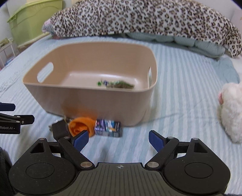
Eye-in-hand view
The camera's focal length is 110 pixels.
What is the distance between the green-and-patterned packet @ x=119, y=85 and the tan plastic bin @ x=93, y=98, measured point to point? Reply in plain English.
The segment joining the green-and-patterned packet @ x=119, y=85 and the tan plastic bin @ x=93, y=98 has a length of 100 mm.
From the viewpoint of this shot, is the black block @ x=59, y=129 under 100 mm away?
no
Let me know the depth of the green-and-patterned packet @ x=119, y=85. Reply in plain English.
The camera is separated from the green-and-patterned packet @ x=119, y=85 by 254 mm.
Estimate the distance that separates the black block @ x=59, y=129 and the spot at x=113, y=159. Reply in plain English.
As the crow flies, the black block @ x=59, y=129 to the spot at x=113, y=159 is 122 mm.
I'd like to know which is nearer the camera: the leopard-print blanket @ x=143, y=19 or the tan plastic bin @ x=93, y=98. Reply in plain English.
Between the leopard-print blanket @ x=143, y=19 and the tan plastic bin @ x=93, y=98, the one more in the foreground is the tan plastic bin.
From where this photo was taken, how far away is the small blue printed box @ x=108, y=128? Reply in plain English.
The distance from the camera to the small blue printed box @ x=108, y=128 is 211 mm.
